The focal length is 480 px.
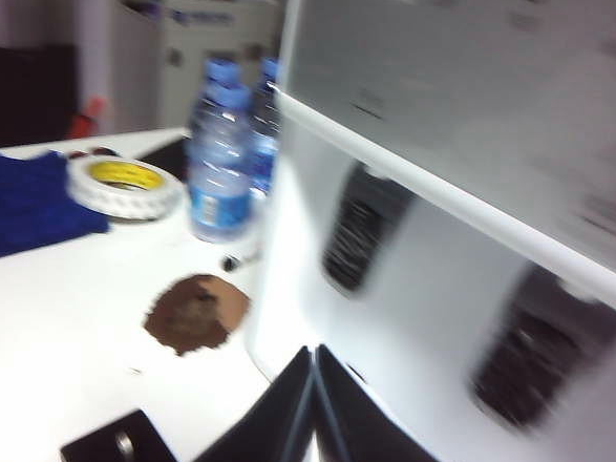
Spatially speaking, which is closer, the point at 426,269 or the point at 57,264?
the point at 426,269

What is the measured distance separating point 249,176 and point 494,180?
0.34 metres

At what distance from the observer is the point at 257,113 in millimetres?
499

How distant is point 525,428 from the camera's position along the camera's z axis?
8.44 inches

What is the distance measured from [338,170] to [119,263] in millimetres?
281

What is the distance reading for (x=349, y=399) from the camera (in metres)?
0.08

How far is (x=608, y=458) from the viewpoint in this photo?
0.21m

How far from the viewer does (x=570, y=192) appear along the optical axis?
6.44 inches

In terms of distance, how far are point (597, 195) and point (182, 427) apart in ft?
0.94

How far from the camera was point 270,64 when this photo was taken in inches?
21.94

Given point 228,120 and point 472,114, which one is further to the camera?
point 228,120

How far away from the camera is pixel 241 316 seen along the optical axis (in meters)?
0.43

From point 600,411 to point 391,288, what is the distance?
128 mm

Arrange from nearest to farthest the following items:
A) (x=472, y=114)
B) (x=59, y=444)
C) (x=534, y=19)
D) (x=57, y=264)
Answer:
(x=534, y=19)
(x=472, y=114)
(x=59, y=444)
(x=57, y=264)

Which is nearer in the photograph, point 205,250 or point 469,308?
point 469,308

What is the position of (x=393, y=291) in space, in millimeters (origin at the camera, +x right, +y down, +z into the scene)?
(54, 38, 303)

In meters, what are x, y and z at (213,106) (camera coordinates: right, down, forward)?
(-0.092, -0.121, 0.464)

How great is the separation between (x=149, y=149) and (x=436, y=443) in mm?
519

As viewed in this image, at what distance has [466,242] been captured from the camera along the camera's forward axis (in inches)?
9.37

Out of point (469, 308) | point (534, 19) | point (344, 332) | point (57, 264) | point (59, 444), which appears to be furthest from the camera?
point (57, 264)

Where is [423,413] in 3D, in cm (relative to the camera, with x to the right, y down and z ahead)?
(7.8, 12.3, 32.4)

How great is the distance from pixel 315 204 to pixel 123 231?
29.0 centimetres

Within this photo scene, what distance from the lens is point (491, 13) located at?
0.17m
